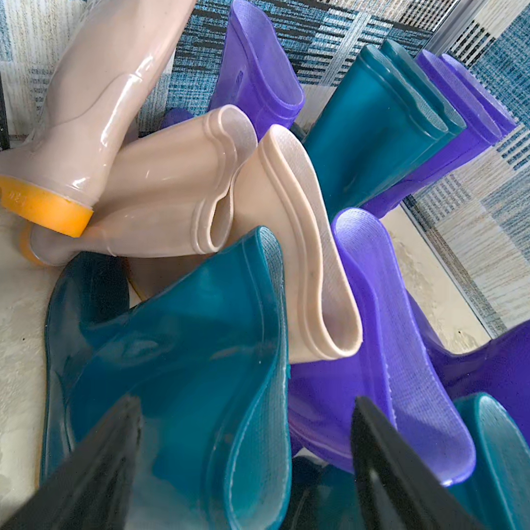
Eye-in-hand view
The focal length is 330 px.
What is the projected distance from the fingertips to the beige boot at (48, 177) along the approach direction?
Approx. 21.6 cm
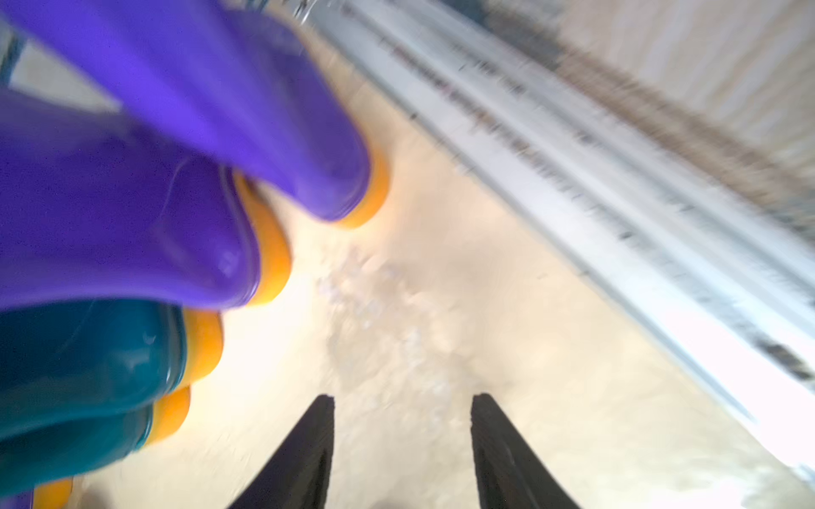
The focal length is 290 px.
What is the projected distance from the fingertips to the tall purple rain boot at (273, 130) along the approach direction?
Approx. 6.2 cm
